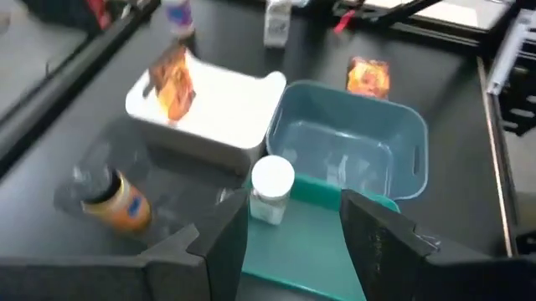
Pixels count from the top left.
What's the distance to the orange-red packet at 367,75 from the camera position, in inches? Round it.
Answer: 20 inches, roughly.
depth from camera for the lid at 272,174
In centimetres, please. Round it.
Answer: Roughly 29 centimetres.
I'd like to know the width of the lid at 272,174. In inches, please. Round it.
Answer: I'd estimate 2 inches.
